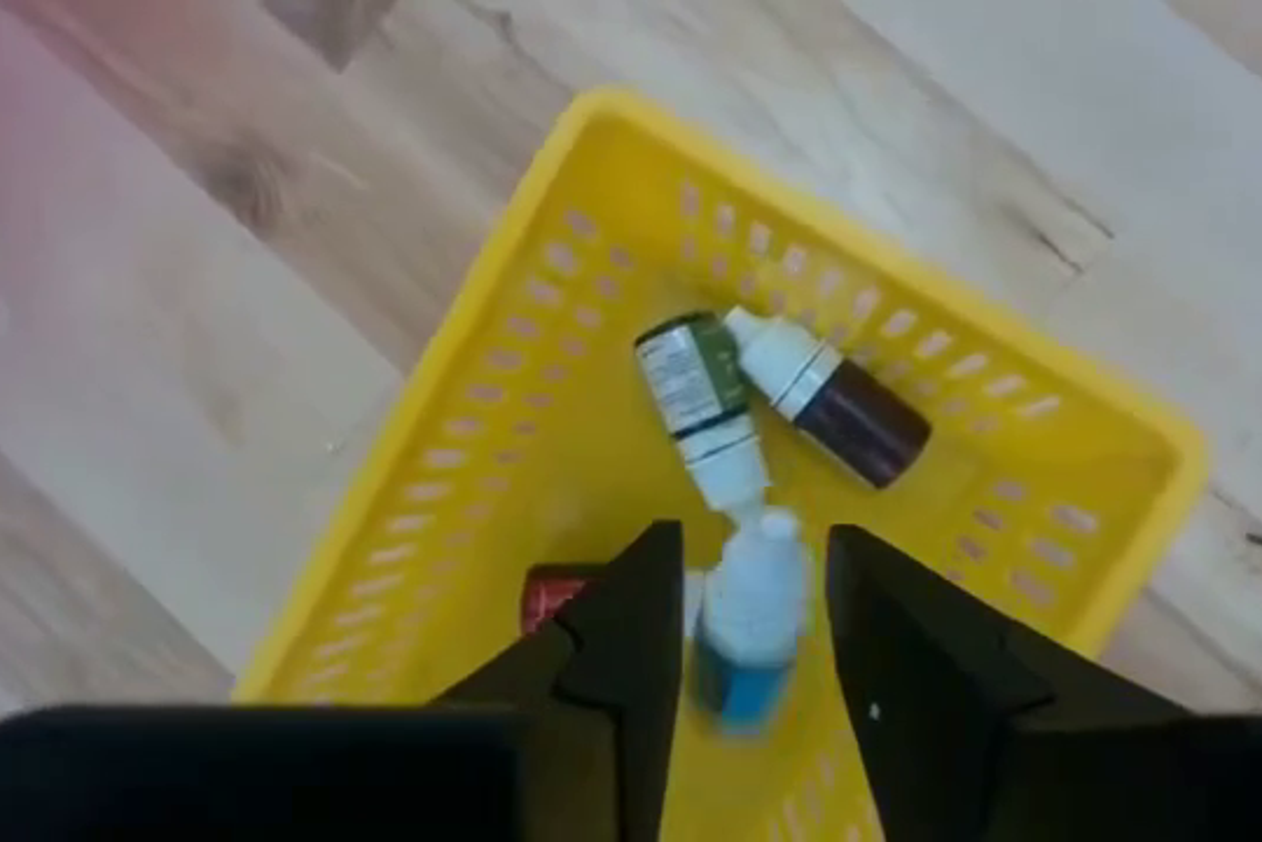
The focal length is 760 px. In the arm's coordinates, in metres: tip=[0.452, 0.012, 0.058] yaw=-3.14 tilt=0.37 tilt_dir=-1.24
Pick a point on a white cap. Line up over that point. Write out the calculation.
White cap: pixel (786, 361)
Going straight down, the gripper lands at: (766, 509)
Error right in the image ≈ 0.004 m
Error up in the image ≈ 0.031 m
Image right, in the arm's axes = (cos(yaw), sin(yaw)) = (cos(-3.14), sin(-3.14)) = (-1.000, -0.002)
Image up, in the arm's axes = (-sin(yaw), cos(yaw)) = (0.002, -1.000)
Move = error right × image right + error up × image up = 0.004 × (-1.000, -0.002) + 0.031 × (0.002, -1.000) = (-0.004, -0.031) m
New position = tip + move = (0.452, 0.012) + (-0.004, -0.031) = (0.448, -0.019) m
Length of the move = √((-0.004)² + (-0.031)²) = 0.031 m
Lined up before the move (within 0.02 m)? 0.031 ≥ 0.02, so no
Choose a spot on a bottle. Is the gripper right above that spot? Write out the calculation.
Bottle: pixel (821, 389)
Going straight down, the gripper lands at: (766, 509)
Error right in the image ≈ 0.011 m
Error up in the image ≈ 0.025 m
Image right, in the arm's axes = (cos(yaw), sin(yaw)) = (cos(-3.14), sin(-3.14)) = (-1.000, -0.002)
Image up, in the arm's axes = (-sin(yaw), cos(yaw)) = (0.002, -1.000)
Move = error right × image right + error up × image up = 0.011 × (-1.000, -0.002) + 0.025 × (0.002, -1.000) = (-0.011, -0.025) m
New position = tip + move = (0.452, 0.012) + (-0.011, -0.025) = (0.441, -0.013) m
Length of the move = √((-0.011)² + (-0.025)²) = 0.027 m
Lined up (within 0.02 m)? 0.027 ≥ 0.02, so no
